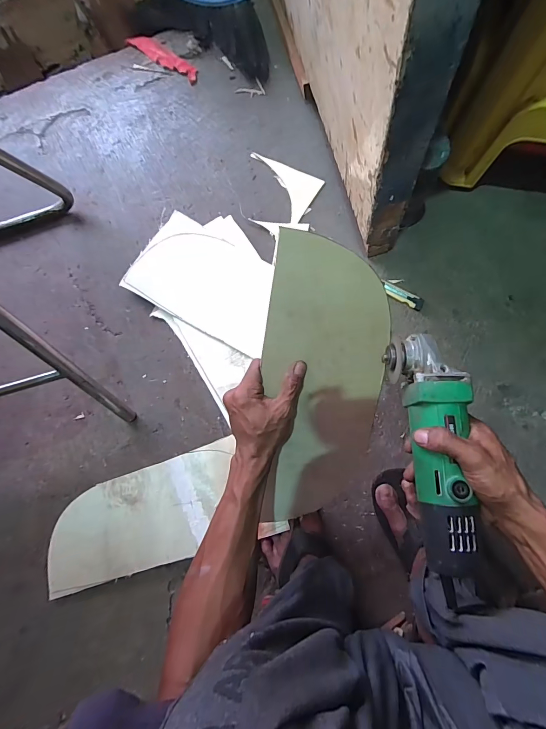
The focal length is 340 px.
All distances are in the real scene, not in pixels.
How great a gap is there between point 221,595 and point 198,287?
1.526 ft

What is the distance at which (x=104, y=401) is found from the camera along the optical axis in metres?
0.575

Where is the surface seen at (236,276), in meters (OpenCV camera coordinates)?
(-0.066, -0.161, 0.618)

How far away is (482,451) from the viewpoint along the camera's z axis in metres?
0.331

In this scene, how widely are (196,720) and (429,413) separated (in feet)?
1.005

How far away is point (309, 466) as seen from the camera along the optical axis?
50.0cm

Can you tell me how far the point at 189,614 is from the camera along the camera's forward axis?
0.359m

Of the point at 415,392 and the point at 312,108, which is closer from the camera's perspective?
the point at 415,392

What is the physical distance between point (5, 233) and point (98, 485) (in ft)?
1.833

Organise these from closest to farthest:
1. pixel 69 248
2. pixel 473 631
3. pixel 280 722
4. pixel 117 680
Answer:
pixel 280 722
pixel 473 631
pixel 117 680
pixel 69 248

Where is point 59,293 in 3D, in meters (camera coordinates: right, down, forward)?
(-0.426, -0.144, 0.694)

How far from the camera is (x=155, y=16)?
0.727 meters

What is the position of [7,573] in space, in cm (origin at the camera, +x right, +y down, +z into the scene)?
(-46.1, 36.3, 62.6)

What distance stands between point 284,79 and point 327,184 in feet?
0.780

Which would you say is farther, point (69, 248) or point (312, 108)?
point (69, 248)

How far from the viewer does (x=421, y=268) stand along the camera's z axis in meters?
0.600

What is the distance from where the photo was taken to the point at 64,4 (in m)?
0.811

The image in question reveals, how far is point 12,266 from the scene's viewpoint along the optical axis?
723 mm

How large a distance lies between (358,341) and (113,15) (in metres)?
0.934

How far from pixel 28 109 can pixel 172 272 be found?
0.544 meters

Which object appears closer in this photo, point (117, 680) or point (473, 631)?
point (473, 631)

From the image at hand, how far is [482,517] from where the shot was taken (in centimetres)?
35.3

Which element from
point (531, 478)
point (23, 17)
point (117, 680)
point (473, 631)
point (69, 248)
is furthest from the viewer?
point (23, 17)
